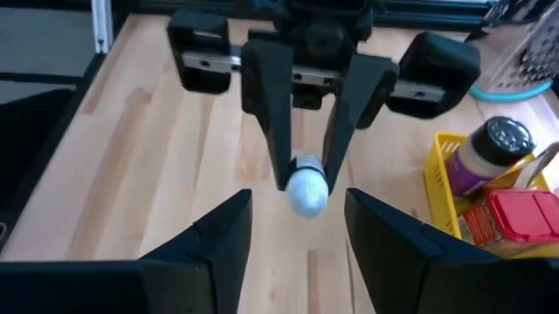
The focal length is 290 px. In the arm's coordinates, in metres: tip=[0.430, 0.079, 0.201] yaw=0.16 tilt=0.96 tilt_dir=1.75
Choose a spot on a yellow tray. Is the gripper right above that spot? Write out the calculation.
Yellow tray: pixel (445, 205)
Going straight down, the gripper lands at: (305, 205)
Error right in the picture ≈ 0.157 m
Error up in the picture ≈ 0.076 m
Picture right, in the arm's axes = (cos(yaw), sin(yaw)) = (cos(0.16), sin(0.16)) = (0.987, 0.159)
Picture up, in the arm's axes = (-sin(yaw), cos(yaw)) = (-0.159, 0.987)
Move = error right × picture right + error up × picture up = 0.157 × (0.987, 0.159) + 0.076 × (-0.159, 0.987) = (0.143, 0.100) m
Goal = tip + move = (0.430, 0.079) + (0.143, 0.100) = (0.573, 0.179) m
Length of the move = √(0.143² + 0.100²) = 0.174 m
Lined up (within 0.02 m)? 0.174 ≥ 0.02, so no
